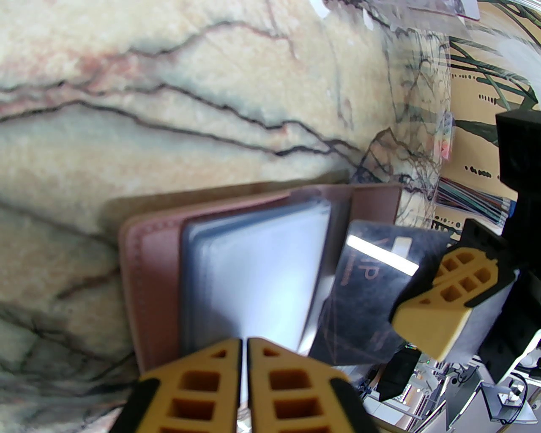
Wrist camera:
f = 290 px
Work out how much the end effector should move sideways and vertically to point at the dusty-pink wallet at pixel (143, 271). I need it in inches. Reply in plain English.
Answer: The sideways and vertical offset from the gripper's axis to the dusty-pink wallet at pixel (143, 271) is 0.8 inches left and 1.6 inches up.
The gripper needs to line up with the black credit card at pixel (372, 287); what side-to-side move does that take (inches)? Reply in plain English.
Answer: The off-center distance of the black credit card at pixel (372, 287) from the gripper centerline is 2.4 inches right.
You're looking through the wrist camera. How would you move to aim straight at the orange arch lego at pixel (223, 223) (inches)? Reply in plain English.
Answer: I can't answer that: there isn't an orange arch lego in the photo.
